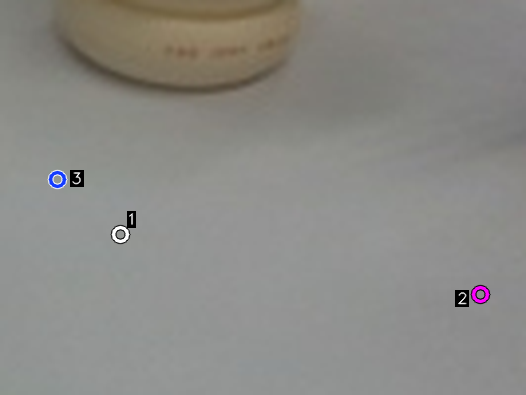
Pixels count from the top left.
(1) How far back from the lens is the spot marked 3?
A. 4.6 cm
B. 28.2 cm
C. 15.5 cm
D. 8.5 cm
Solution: B.
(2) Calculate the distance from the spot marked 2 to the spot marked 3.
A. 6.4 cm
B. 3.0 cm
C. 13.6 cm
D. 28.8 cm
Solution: C.
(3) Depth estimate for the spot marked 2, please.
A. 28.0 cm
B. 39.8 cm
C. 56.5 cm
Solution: A.
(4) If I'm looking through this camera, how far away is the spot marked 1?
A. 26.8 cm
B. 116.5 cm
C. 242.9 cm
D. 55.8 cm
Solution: A.
